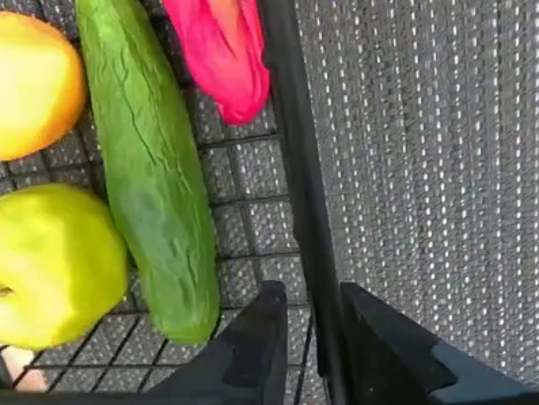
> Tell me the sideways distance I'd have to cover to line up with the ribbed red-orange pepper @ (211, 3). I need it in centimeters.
left: 3.4 centimeters
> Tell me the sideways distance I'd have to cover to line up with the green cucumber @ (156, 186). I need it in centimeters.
left: 5.8 centimeters
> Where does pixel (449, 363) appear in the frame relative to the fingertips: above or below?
below
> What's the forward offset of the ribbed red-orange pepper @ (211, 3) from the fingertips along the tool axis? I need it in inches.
3.1 inches
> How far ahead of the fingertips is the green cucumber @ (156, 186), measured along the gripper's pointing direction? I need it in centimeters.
7.3 centimeters
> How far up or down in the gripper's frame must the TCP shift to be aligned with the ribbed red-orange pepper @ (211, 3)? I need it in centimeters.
up: 7.4 centimeters
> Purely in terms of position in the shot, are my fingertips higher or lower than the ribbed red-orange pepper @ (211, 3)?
lower
